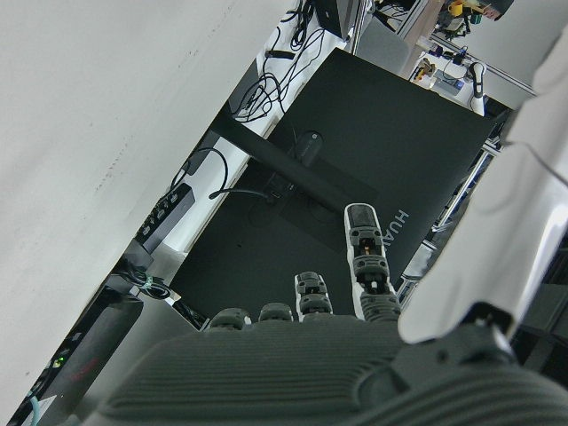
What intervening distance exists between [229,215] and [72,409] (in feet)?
1.559

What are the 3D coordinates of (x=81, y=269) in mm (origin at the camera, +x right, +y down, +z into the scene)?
(-227, 59, 458)

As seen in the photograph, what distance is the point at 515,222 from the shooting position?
0.075m

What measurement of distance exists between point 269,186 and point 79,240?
1.129 feet

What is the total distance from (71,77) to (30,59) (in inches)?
1.49

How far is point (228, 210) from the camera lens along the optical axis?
2.331 feet

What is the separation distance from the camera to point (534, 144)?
0.076 m

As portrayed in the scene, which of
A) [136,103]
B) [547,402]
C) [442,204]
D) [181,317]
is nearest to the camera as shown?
[547,402]

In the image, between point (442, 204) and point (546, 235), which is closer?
point (546, 235)

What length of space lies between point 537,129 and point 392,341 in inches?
2.00

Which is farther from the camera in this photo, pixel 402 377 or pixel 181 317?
pixel 181 317

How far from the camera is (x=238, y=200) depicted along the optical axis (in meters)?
0.711

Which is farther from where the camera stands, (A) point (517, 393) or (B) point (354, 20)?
(B) point (354, 20)

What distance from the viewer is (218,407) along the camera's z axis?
0.246ft

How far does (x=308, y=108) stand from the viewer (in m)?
0.733

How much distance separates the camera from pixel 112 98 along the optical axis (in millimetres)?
346

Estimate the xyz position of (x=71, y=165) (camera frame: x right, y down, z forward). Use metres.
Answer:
(-0.181, -0.043, 0.348)

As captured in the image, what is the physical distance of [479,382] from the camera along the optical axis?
66 millimetres

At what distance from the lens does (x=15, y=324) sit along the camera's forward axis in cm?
40.4

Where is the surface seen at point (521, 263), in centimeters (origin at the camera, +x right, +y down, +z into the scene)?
(4.2, 0.8, 7.4)

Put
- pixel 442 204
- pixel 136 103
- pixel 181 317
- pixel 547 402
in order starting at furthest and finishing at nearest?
pixel 181 317 > pixel 442 204 > pixel 136 103 > pixel 547 402

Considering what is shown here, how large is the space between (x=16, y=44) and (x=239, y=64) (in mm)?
301

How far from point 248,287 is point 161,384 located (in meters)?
0.602
